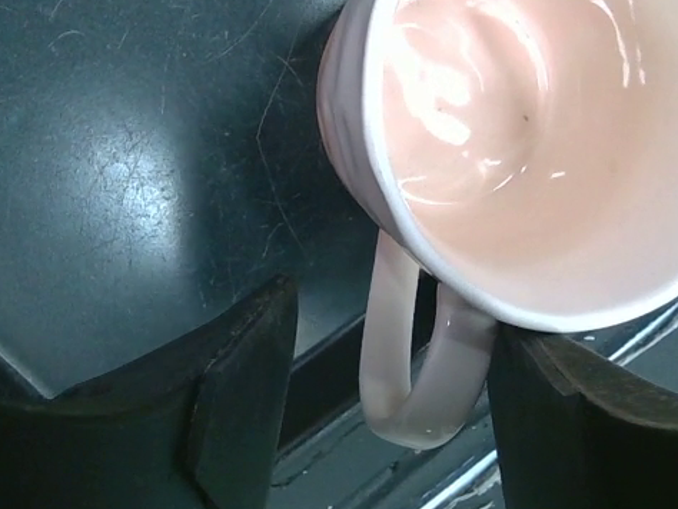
[INFO] the surface at 3,299/the surface at 475,491 closer to camera: the surface at 3,299
[INFO] the surface at 146,5/the surface at 585,256 closer to camera: the surface at 585,256
[INFO] the surface at 219,300/the surface at 499,59 closer to camera: the surface at 499,59
[INFO] measured depth of the surface at 273,235: 7.1 inches
[INFO] est. distance the surface at 3,299 to the surface at 273,235: 3.2 inches
[INFO] the surface at 146,5 → the surface at 499,59 length: 4.0 inches
